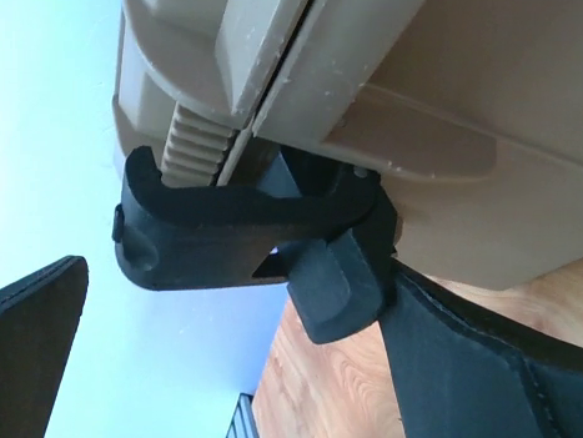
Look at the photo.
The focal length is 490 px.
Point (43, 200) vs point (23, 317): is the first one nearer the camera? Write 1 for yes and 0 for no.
0
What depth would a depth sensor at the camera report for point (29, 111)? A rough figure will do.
61 centimeters
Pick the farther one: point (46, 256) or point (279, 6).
point (46, 256)
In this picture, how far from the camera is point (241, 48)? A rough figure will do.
11 centimeters
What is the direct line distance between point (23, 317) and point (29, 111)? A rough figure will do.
60 centimeters
